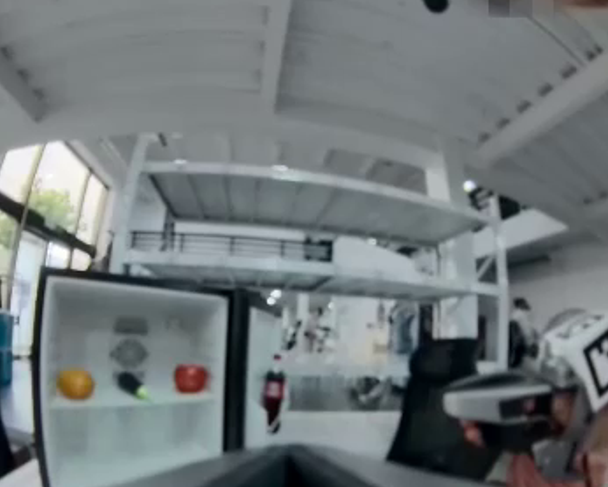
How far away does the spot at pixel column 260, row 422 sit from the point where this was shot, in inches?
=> Maybe 20.2 in.
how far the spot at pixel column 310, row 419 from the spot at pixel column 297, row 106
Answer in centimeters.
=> Best guess: 208.9 cm.
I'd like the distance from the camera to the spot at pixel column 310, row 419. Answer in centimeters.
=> I'd say 114.0 cm.
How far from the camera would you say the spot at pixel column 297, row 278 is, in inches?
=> I'd say 52.3 in.
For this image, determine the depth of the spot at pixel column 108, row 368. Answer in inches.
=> 20.7 in or so.
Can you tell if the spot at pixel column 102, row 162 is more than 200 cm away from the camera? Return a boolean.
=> True
